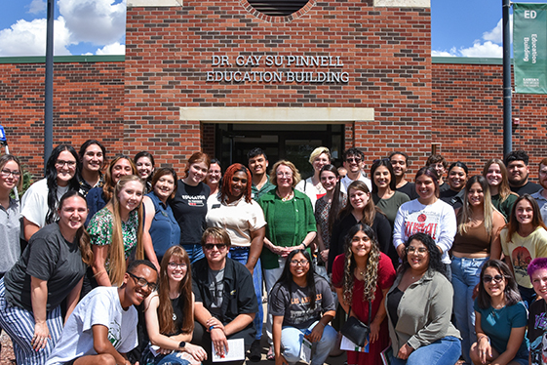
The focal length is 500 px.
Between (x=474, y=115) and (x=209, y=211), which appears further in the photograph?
(x=474, y=115)

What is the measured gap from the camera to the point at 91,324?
10.6 ft

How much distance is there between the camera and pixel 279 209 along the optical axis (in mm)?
4951

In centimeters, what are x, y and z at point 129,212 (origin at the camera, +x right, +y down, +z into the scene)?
(-112, 23, 393)

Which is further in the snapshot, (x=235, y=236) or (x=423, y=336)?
(x=235, y=236)

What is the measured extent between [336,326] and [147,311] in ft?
6.73

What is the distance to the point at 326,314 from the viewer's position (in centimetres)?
436

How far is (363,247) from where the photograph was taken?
13.5ft

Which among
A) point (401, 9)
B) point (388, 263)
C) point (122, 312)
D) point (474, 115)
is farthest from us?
point (474, 115)

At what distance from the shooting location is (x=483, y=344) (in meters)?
3.77

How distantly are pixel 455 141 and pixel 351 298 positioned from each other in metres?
8.47

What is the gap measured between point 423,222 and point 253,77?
481cm

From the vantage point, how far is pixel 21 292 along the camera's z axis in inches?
134

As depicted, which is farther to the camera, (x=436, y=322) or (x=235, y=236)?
(x=235, y=236)

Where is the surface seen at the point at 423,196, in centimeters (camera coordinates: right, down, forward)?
(133, 13, 445)

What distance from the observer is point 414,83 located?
27.1ft

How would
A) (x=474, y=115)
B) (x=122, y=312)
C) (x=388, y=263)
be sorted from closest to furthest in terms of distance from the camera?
(x=122, y=312), (x=388, y=263), (x=474, y=115)

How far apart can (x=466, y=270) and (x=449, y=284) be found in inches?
20.2

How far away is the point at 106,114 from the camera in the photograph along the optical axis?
12.0 m

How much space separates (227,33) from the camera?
8.42 m

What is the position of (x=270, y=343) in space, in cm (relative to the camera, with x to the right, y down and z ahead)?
(-3, 165, 518)

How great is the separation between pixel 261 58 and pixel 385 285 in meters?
5.26

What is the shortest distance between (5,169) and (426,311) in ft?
10.8
